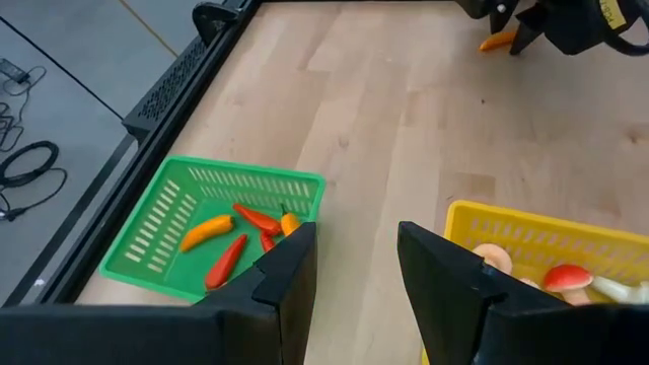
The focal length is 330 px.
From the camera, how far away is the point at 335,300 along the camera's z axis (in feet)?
0.851

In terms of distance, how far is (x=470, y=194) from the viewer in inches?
11.39

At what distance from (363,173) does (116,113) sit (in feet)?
6.172

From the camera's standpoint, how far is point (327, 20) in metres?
0.467

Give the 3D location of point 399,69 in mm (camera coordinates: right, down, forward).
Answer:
(85, -138, 389)

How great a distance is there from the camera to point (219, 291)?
0.208 feet

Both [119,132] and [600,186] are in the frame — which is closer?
[600,186]

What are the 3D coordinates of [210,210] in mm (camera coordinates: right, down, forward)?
(-114, 24, 321)

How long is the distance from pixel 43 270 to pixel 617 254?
1.789m

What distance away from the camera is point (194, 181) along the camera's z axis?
0.308 metres

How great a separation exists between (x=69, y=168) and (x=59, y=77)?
0.896 metres

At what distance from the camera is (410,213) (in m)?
0.289

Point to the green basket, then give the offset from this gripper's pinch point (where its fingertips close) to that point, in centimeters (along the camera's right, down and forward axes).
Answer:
(219, 225), offset (-10.7, 1.7, 18.6)

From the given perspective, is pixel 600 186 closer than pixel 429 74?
Yes

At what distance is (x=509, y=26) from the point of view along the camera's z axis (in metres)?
0.389

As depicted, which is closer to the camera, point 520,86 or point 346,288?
point 346,288

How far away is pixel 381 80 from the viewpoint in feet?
1.260

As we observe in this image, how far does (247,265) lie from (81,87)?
7.769 ft
